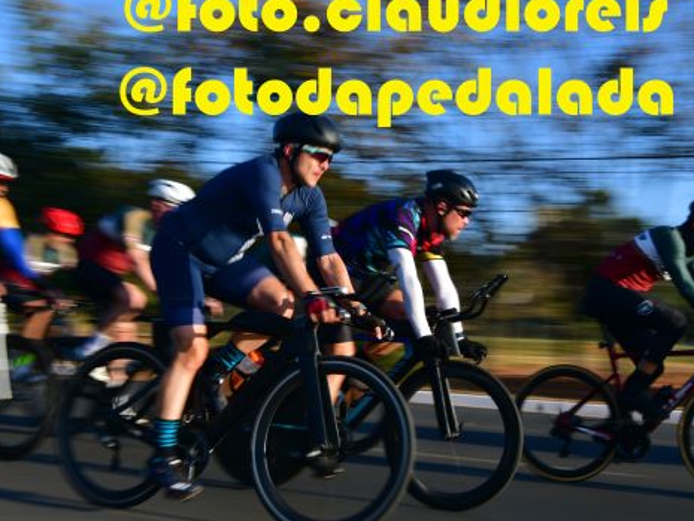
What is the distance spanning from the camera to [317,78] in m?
15.9

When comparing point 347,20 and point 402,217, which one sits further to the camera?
point 347,20

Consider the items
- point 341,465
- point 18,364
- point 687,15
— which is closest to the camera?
point 341,465

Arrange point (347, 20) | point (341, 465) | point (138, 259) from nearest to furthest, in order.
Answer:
point (341, 465)
point (138, 259)
point (347, 20)

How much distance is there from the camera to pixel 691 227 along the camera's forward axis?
7349mm

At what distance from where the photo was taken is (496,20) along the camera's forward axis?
1449cm

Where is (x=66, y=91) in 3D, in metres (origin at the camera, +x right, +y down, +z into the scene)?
(-3.92, -2.36, 17.39)

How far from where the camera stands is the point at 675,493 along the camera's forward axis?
279 inches

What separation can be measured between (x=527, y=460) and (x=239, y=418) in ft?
8.16

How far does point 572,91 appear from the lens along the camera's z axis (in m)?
13.9

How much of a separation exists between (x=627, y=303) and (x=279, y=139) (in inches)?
110

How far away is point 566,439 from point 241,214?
2.84 meters

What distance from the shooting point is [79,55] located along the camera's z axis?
17515 mm

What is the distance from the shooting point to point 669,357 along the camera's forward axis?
7.39 m

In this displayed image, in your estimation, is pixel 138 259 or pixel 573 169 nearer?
pixel 138 259

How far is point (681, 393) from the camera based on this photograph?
7248 millimetres

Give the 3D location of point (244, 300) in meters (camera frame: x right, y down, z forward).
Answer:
(-0.48, 0.19, 5.82)

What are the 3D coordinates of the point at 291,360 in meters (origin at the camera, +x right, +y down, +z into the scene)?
(-0.25, 0.45, 5.51)

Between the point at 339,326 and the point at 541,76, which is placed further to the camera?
the point at 541,76

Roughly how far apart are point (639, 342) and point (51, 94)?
11.9 metres

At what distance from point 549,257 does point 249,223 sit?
8693mm

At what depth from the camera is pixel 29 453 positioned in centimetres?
732

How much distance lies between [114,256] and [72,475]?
333 centimetres
